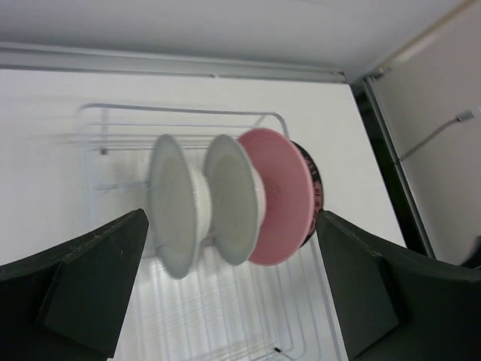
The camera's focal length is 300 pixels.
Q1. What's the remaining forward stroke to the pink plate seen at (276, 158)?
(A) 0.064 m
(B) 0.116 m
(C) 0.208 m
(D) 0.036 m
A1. C

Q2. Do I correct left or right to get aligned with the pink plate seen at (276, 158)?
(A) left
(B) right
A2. B

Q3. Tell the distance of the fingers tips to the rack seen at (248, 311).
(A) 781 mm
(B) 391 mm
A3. B

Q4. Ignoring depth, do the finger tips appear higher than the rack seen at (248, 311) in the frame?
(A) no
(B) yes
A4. B

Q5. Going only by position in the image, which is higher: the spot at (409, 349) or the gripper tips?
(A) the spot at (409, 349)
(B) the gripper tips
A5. B

